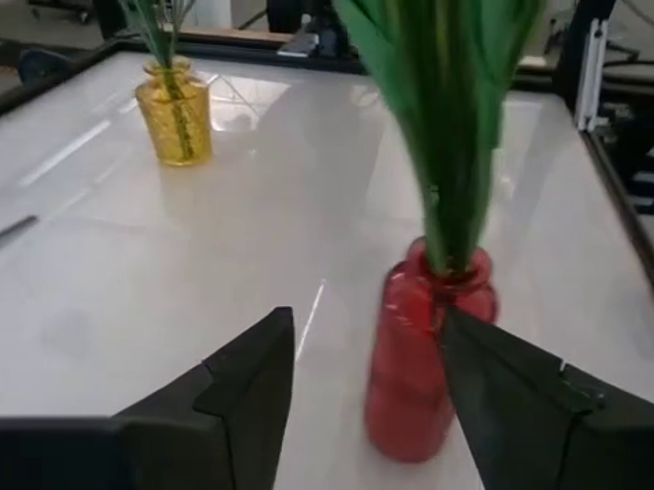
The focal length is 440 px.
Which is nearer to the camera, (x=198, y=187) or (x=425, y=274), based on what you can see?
(x=425, y=274)

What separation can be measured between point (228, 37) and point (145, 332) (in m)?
0.632

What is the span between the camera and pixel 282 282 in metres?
0.352

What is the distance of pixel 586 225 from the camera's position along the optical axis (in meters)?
0.422

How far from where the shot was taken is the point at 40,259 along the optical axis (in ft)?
1.195

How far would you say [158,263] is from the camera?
0.365 metres

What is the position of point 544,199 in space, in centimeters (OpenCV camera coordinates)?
(22.4, -4.7, 45.2)

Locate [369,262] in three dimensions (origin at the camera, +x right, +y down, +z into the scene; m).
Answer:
(0.036, 0.015, 0.374)

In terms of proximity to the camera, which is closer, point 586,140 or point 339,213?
point 339,213

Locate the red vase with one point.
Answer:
(425, 347)

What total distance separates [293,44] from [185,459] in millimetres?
780

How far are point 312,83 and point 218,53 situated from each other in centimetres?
19.0

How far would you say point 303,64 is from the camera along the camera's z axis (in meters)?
0.713

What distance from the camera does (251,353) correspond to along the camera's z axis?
3.11 inches

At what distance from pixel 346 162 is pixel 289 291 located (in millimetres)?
204

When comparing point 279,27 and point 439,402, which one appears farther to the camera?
point 279,27

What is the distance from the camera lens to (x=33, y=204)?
42.2 cm

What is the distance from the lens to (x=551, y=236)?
407 mm
